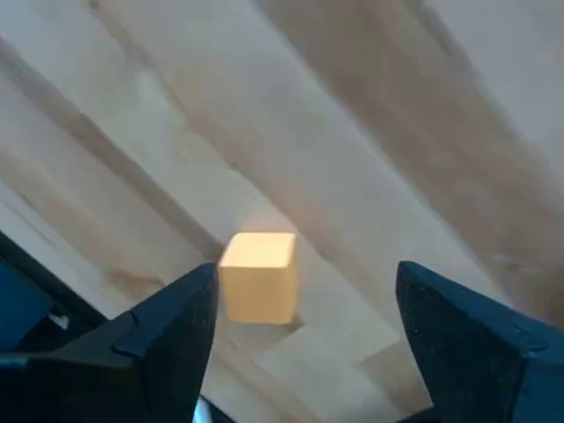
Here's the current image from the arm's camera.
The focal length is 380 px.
Question: Looking at this photo, what's the depth of the spot at pixel (434,44)? Answer in millimetres. Just the number.
Answer: 135

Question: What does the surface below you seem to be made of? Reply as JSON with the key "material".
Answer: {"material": "wood"}

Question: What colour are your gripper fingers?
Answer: Black

Question: From the camera, how far is the small orange cube at pixel (261,277)? Answer in millimetres. Just the number.
Answer: 159

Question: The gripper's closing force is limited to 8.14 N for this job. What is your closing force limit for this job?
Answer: 8.14 N

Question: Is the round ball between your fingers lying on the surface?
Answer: The object between your fingers is a block, not a round ball.

